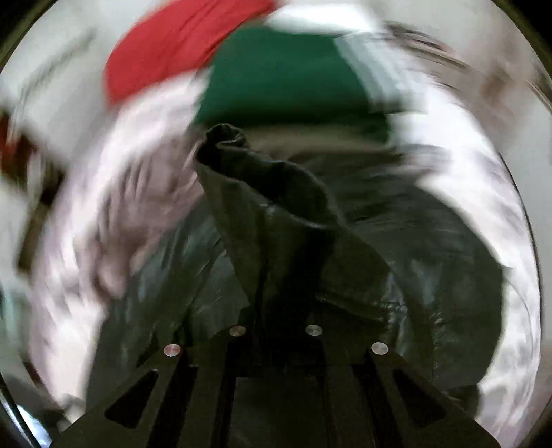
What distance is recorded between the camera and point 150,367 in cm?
5.1

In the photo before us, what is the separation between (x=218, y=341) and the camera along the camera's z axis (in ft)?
0.236

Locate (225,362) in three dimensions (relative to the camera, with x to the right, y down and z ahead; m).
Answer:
(-0.017, 0.044, 0.060)

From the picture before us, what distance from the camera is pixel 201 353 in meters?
0.064

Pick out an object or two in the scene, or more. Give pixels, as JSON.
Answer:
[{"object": "green folded garment", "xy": [290, 83]}, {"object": "jacket", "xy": [432, 258]}]

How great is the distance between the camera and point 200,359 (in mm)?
60

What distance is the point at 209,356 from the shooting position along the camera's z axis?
0.206ft

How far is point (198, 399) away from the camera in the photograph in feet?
0.138

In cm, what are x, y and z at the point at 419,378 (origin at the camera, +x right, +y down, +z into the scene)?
(4.5, 4.5, 4.2)

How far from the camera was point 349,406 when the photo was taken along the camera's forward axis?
39 mm

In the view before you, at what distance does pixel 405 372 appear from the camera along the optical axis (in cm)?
4.8
